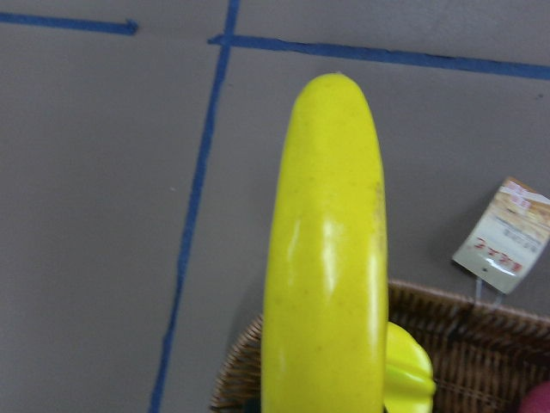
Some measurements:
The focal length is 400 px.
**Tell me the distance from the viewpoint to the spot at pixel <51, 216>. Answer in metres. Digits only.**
0.368

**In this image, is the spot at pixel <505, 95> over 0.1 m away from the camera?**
Yep

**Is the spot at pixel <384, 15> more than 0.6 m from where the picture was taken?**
Nope

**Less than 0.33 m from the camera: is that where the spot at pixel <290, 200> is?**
Yep

